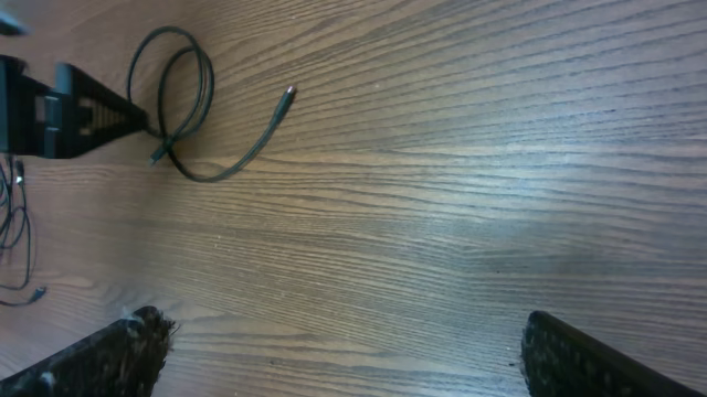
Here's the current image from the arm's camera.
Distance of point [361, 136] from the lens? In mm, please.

302 mm

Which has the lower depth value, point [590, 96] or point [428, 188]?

point [590, 96]

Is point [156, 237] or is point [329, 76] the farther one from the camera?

point [156, 237]

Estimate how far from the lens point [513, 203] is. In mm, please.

247 mm

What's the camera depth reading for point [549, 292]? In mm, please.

236 mm

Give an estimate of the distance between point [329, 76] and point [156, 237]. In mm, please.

288 mm

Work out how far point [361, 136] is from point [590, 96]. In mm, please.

163 mm

